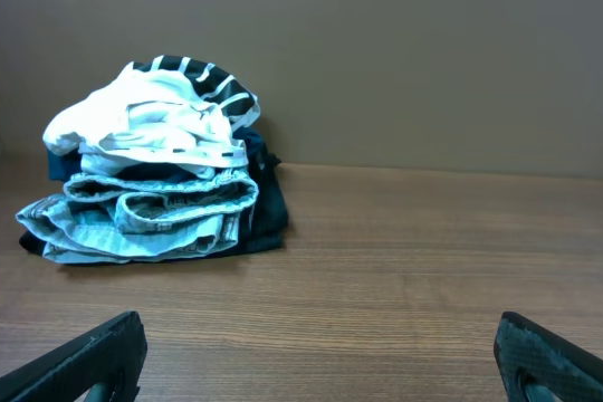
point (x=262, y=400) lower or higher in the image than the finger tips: lower
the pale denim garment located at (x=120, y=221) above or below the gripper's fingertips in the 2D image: above
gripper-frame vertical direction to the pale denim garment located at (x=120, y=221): down
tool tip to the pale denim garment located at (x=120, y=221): 12.7 in
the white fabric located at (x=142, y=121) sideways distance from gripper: left 7.6 in
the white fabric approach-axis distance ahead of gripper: 12.4 in
